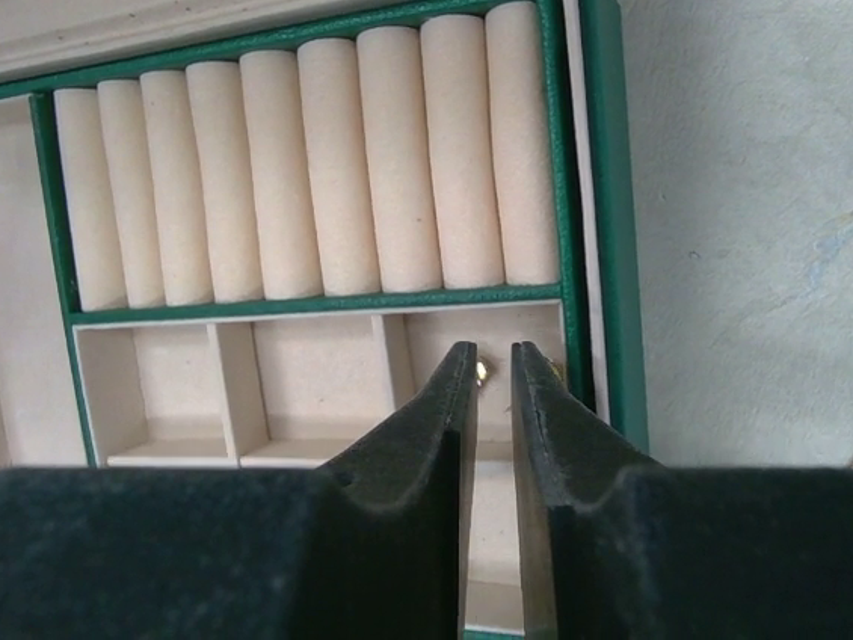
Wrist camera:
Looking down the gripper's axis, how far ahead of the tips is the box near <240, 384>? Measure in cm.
~1.1cm
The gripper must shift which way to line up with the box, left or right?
left
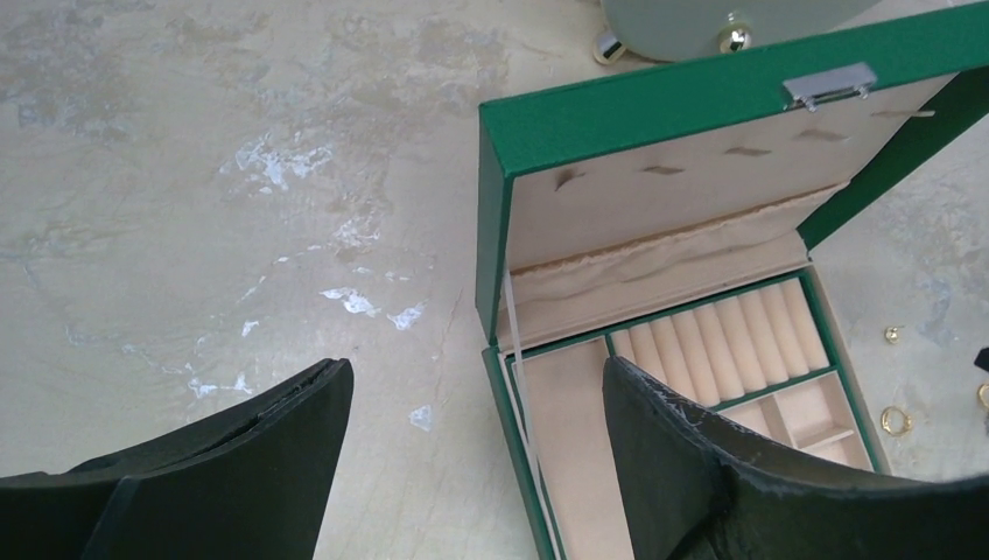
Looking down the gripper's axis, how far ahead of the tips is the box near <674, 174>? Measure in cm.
~9.9cm
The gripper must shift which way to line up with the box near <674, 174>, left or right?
right
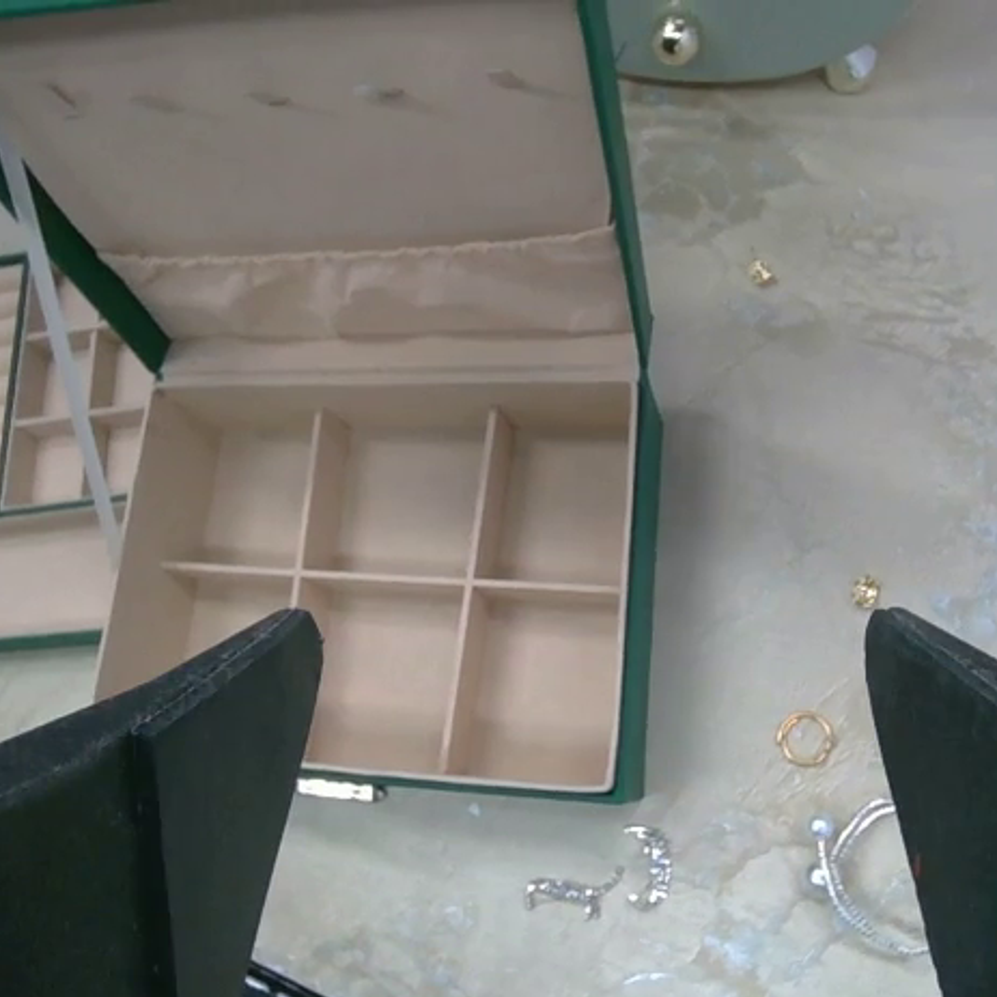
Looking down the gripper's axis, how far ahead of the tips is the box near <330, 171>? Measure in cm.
~22.7cm
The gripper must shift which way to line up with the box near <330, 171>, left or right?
left
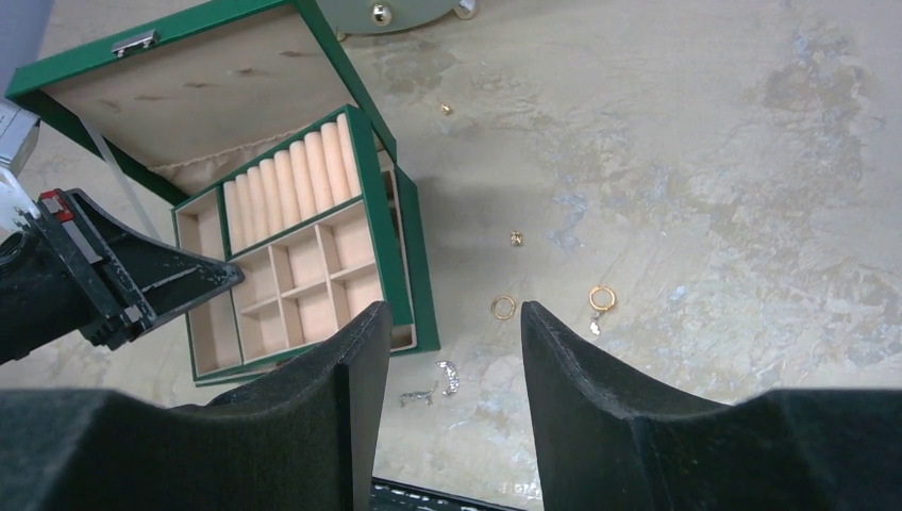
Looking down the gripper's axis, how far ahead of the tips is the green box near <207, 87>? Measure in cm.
~24.3cm
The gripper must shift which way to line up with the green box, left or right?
left
